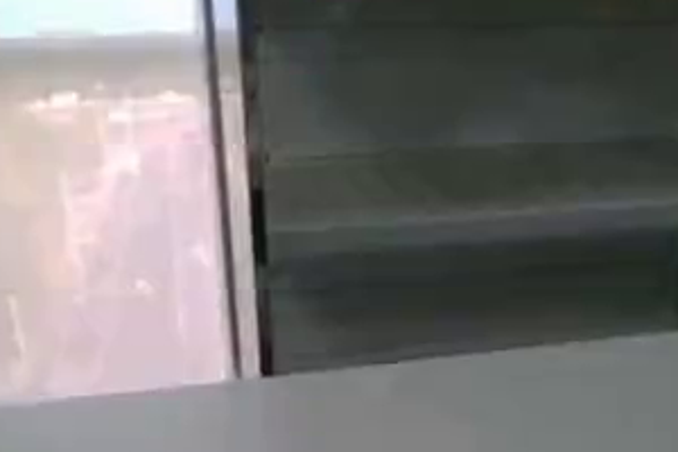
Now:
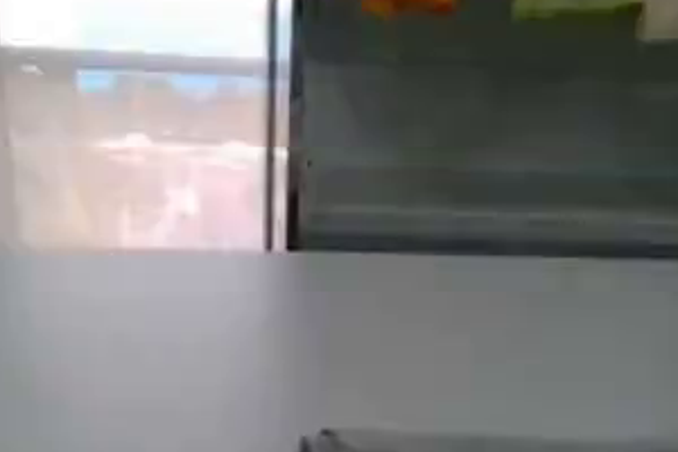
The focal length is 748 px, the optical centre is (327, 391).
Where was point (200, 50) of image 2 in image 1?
[124, 29]
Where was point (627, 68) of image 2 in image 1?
[618, 12]
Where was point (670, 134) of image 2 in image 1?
[668, 83]
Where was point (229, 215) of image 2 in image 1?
[179, 216]
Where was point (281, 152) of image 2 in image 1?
[232, 144]
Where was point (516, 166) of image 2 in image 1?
[501, 135]
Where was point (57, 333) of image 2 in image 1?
out of view
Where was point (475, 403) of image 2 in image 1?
out of view
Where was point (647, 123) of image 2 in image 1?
[643, 73]
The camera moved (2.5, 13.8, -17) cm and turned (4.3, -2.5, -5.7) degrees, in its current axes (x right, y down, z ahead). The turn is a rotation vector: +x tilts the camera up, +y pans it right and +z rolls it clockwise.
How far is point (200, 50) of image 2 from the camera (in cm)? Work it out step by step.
In image 1: (124, 29)
Lens distortion: small
With the camera's turn undone = (124, 29) rotated by (-4.3, 2.5, 5.7) degrees = (197, 83)
Shift in y = 83 - 50 = 33 px
Pixels from centre = 83 - 391 = -308 px
Depth = (focal length * move down - pixels from centre * move ahead) / shift = (748 * 13.8 - (-308) * (-17)) / 33 = (10322.4 - 5236) / 33 = 5086.4 / 33 = 154.1 cm
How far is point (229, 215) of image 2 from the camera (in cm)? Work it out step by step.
In image 1: (179, 216)
Lens distortion: small
With the camera's turn undone = (179, 216) rotated by (-4.3, 2.5, 5.7) degrees = (229, 263)
Shift in y = 263 - 215 = 48 px
Pixels from centre = 263 - 391 = -128 px
Depth = (focal length * move down - pixels from centre * move ahead) / shift = (748 * 13.8 - (-128) * (-17)) / 48 = (10322.4 - 2176) / 48 = 8146.4 / 48 = 169.7 cm
